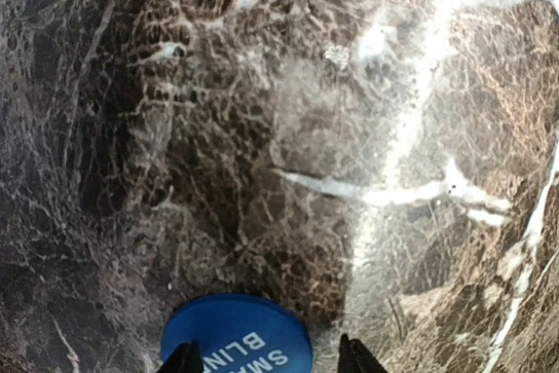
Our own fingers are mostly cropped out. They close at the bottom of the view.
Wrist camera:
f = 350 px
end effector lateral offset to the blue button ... left: 0.4 cm
